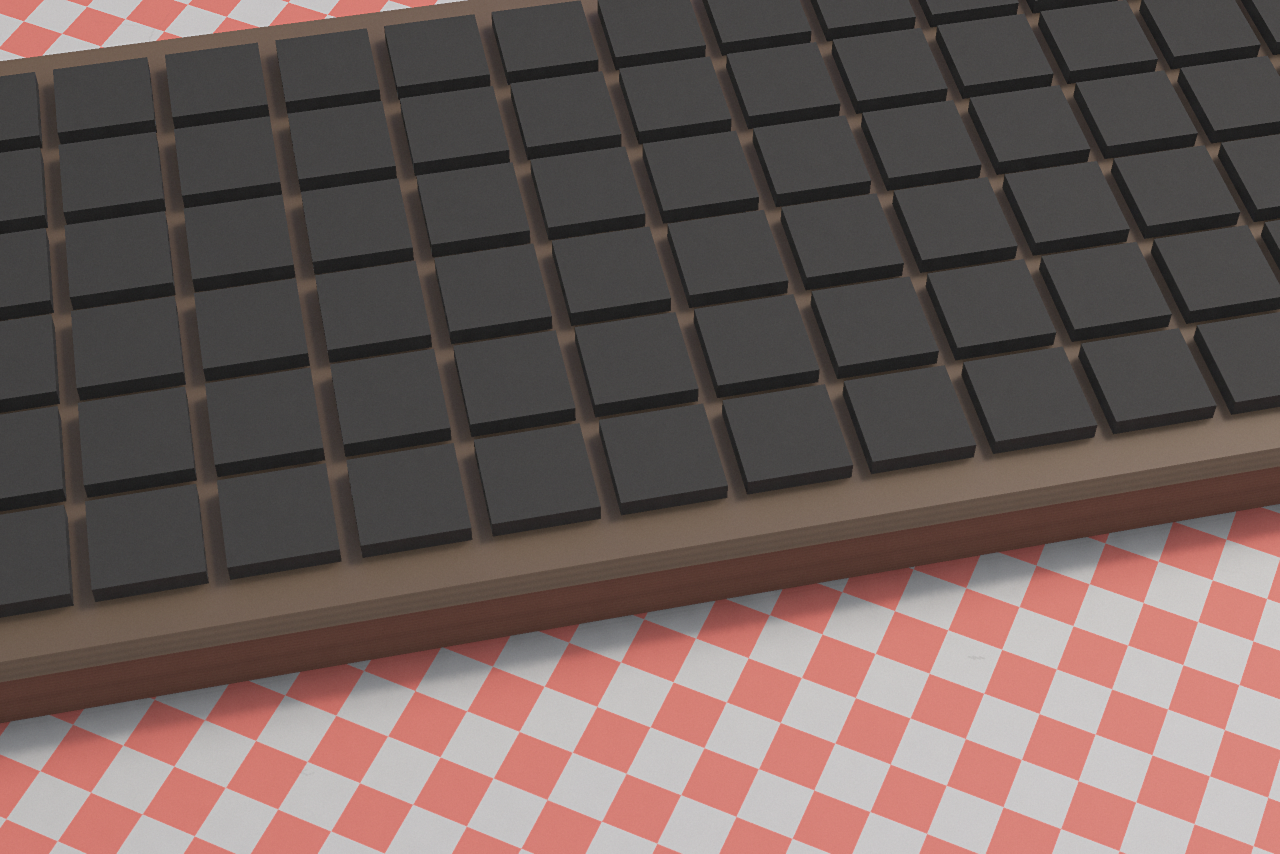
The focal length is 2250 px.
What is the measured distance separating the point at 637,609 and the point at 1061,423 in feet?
0.228

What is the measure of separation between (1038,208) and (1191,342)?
0.112 ft

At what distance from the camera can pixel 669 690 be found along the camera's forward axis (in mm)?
326

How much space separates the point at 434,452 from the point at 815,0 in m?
0.121

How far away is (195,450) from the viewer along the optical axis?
1.101 ft

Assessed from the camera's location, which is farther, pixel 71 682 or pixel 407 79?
pixel 407 79

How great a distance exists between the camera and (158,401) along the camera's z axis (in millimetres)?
338

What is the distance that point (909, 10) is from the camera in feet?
1.301

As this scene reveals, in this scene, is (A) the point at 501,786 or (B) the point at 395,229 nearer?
(A) the point at 501,786

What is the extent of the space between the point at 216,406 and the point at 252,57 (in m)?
0.078

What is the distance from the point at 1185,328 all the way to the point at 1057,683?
0.064m

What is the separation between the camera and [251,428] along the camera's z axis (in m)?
0.334

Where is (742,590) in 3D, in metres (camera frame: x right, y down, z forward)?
(0.015, 0.024, 0.333)

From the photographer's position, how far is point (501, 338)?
34.6 cm

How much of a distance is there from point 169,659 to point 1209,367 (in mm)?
163

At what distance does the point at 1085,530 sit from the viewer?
0.341 metres

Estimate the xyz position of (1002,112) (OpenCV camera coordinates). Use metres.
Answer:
(0.061, -0.053, 0.380)

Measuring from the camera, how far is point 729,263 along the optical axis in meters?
0.357

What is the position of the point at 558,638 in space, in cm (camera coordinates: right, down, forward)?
(-1.2, 3.1, 33.2)

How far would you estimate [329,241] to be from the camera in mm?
359

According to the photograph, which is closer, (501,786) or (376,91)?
(501,786)
